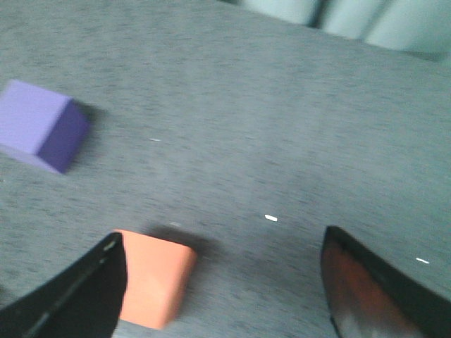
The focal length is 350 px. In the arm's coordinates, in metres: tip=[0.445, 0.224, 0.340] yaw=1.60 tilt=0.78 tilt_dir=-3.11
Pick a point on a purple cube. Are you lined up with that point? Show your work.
Purple cube: at (44, 127)
Spot straight below the gripper: (234, 294)
Offset right in the image ≈ -0.159 m
Offset up in the image ≈ 0.134 m
Image right, in the arm's axes = (cos(yaw), sin(yaw)) = (cos(1.60), sin(1.60)) = (-0.029, 1.000)
Image up, in the arm's axes = (-sin(yaw), cos(yaw)) = (-1.000, -0.029)
Move = offset right × image right + offset up × image up = -0.159 × (-0.029, 1.000) + 0.134 × (-1.000, -0.029) = (-0.129, -0.163) m
New position = tip + move = (0.445, 0.224) + (-0.129, -0.163) = (0.316, 0.061) m
Distance to move = √((-0.129)² + (-0.163)²) = 0.208 m
Lined up (within 0.02 m)? 0.208 ≥ 0.02, so no
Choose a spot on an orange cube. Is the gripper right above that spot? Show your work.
Orange cube: at (160, 264)
Spot straight below the gripper: (234, 294)
Offset right in the image ≈ -0.055 m
Offset up in the image ≈ 0.019 m
Image right, in the arm's axes = (cos(yaw), sin(yaw)) = (cos(1.60), sin(1.60)) = (-0.029, 1.000)
Image up, in the arm's axes = (-sin(yaw), cos(yaw)) = (-1.000, -0.029)
Move = offset right × image right + offset up × image up = -0.055 × (-0.029, 1.000) + 0.019 × (-1.000, -0.029) = (-0.017, -0.056) m
New position = tip + move = (0.445, 0.224) + (-0.017, -0.056) = (0.428, 0.168) m
Distance to move = √((-0.017)² + (-0.056)²) = 0.059 m
Lined up (within 0.02 m)? 0.059 ≥ 0.02, so no
